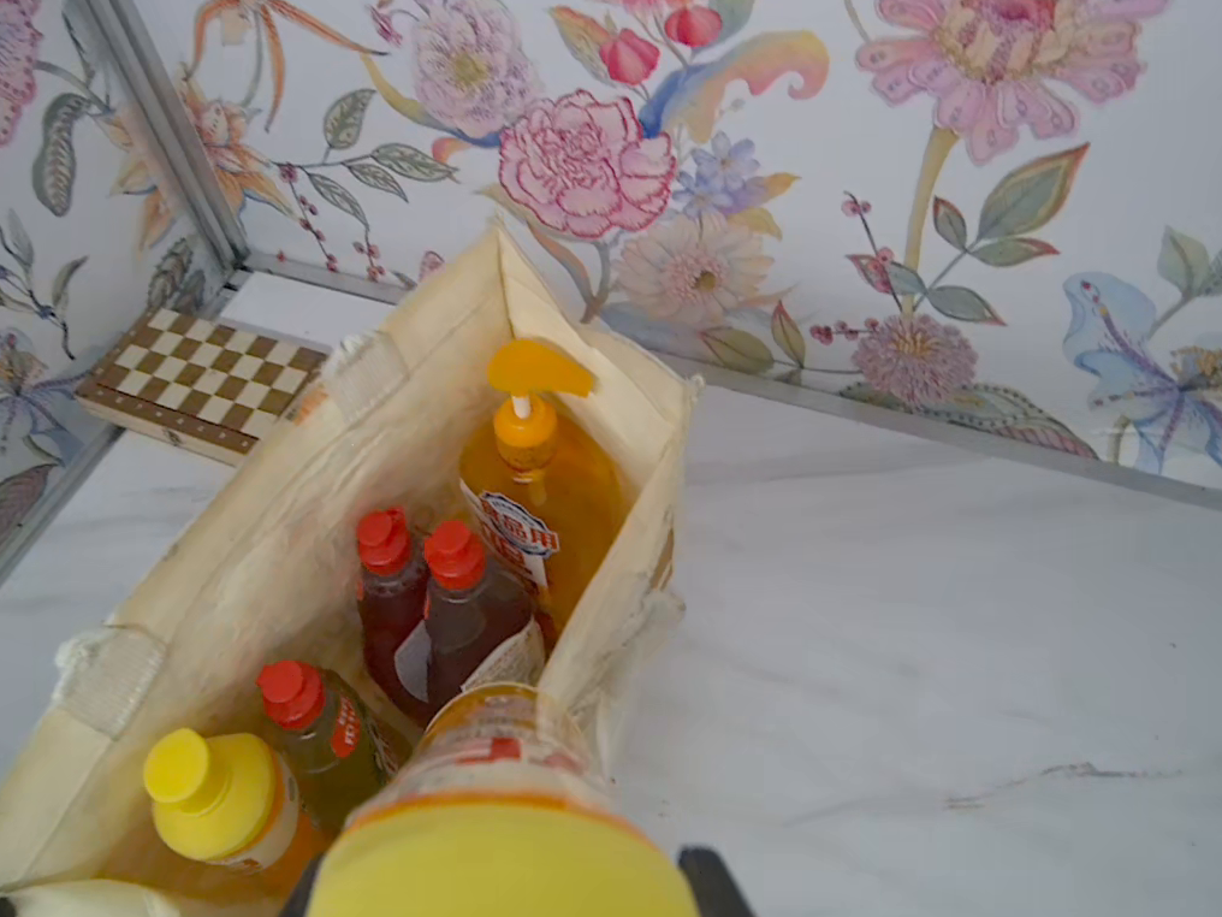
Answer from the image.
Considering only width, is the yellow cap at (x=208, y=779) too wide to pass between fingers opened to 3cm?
Yes

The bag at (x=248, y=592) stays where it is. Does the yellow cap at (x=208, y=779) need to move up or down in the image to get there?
Up

